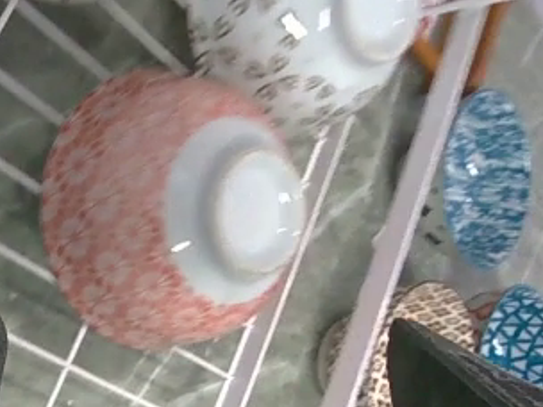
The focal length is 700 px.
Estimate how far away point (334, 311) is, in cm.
44.9
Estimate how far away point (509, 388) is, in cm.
10.2
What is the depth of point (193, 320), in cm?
25.8
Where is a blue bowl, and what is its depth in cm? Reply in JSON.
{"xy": [488, 163], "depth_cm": 50.4}
